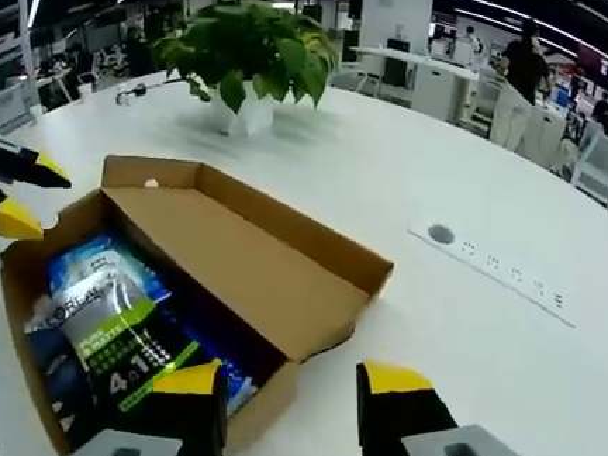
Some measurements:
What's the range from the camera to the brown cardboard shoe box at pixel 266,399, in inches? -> Approximately 6.0 inches.
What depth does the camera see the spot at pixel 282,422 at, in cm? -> I'd say 19.9 centimeters.
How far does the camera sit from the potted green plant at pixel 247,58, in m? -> Close to 0.463 meters.
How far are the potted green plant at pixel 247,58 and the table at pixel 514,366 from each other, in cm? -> Roughly 60.1 centimeters in a straight line.
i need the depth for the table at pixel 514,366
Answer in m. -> Around 0.232 meters.
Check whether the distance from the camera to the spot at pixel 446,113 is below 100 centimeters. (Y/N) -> N
